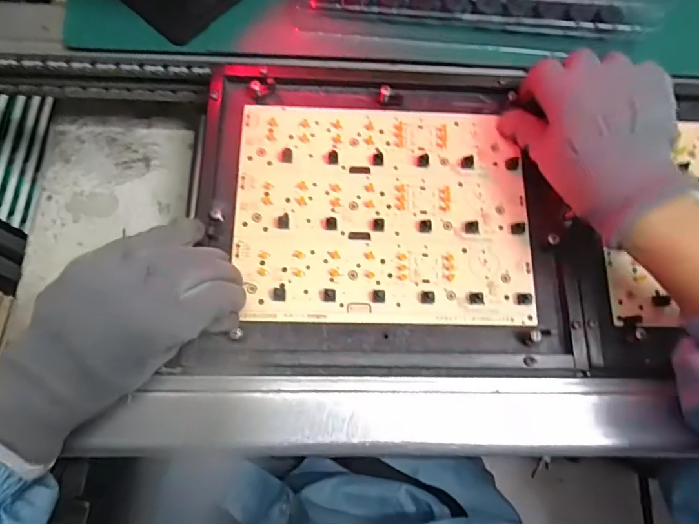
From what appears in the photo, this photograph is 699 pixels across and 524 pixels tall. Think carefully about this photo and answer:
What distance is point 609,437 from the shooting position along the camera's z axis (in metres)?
0.326

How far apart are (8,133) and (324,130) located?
493 millimetres

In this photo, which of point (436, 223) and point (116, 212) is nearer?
point (436, 223)

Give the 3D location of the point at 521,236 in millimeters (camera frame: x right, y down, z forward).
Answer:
(129, -19, 341)

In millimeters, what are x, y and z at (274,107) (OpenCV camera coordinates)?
(-59, -122, 358)

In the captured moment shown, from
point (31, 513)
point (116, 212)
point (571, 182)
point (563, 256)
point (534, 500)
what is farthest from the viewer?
point (534, 500)

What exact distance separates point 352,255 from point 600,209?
0.163 m

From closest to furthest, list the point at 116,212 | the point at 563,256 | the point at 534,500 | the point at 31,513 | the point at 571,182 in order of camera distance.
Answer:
the point at 31,513
the point at 571,182
the point at 563,256
the point at 116,212
the point at 534,500

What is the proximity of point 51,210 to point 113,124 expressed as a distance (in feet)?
0.341

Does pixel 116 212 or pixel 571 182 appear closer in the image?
pixel 571 182

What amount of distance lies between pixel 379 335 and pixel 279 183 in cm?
13.5

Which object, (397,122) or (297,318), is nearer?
(297,318)

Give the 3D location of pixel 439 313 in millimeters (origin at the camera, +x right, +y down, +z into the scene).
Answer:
(64, 37, 323)

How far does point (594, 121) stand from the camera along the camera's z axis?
28.5 centimetres

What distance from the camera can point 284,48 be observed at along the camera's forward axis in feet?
1.193

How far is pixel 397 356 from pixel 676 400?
181mm

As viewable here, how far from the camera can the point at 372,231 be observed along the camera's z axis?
13.19 inches

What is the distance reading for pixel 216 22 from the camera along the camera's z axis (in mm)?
356

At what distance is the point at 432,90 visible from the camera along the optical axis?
36.6 centimetres

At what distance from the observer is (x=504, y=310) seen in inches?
12.78

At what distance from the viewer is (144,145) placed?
45.6cm

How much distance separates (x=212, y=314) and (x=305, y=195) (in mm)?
120

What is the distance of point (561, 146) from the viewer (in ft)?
0.988
